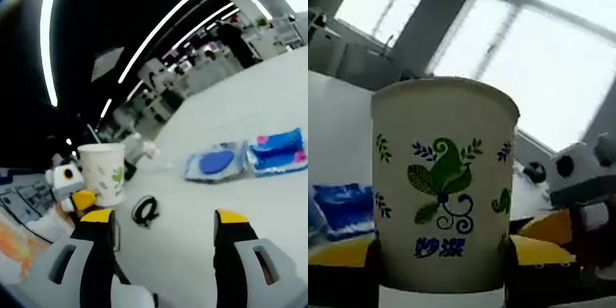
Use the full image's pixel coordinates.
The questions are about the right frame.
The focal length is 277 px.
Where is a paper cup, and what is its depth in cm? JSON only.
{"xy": [444, 186], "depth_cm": 9.3}
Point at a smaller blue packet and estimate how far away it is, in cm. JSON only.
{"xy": [344, 205], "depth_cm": 37.5}
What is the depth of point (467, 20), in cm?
289.2
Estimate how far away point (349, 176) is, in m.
0.507
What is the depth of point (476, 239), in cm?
9.2
